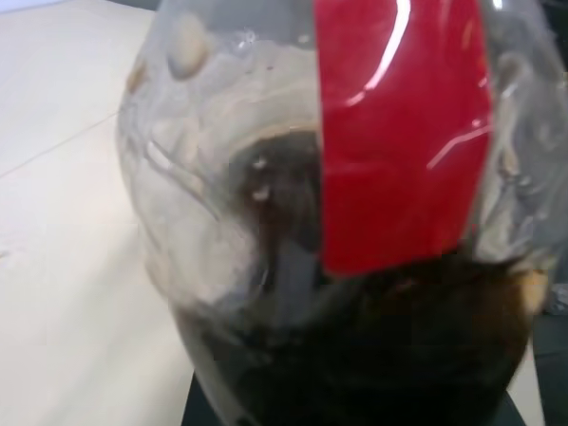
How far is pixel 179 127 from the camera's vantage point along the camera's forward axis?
156 millimetres

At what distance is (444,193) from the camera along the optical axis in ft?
0.369

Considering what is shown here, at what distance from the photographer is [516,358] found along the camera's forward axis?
105mm

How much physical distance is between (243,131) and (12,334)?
173mm

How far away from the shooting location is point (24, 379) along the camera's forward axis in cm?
18.1

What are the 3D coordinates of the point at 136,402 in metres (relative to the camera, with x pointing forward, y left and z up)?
(0.178, 0.071, -0.092)

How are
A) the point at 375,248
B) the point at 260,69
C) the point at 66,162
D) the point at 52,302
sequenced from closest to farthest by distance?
the point at 375,248 < the point at 260,69 < the point at 52,302 < the point at 66,162

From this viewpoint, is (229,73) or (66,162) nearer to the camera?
(229,73)

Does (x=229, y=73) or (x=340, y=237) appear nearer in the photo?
(x=340, y=237)

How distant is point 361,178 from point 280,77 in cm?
5.7

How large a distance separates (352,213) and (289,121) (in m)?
0.041

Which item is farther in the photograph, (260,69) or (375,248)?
(260,69)

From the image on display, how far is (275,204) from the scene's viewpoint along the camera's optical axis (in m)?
0.116

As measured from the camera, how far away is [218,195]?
0.416ft

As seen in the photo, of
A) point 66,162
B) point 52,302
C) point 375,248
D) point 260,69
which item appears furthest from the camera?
point 66,162

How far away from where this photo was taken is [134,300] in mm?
223

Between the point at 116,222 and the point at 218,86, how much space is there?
157mm

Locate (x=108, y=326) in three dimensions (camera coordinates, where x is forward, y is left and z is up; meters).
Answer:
(0.208, 0.098, -0.064)

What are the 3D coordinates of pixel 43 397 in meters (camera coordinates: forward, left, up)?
(0.176, 0.114, -0.087)

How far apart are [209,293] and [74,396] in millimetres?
116

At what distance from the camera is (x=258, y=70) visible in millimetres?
148

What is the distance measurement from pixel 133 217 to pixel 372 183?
0.703ft

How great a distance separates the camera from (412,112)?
0.369ft
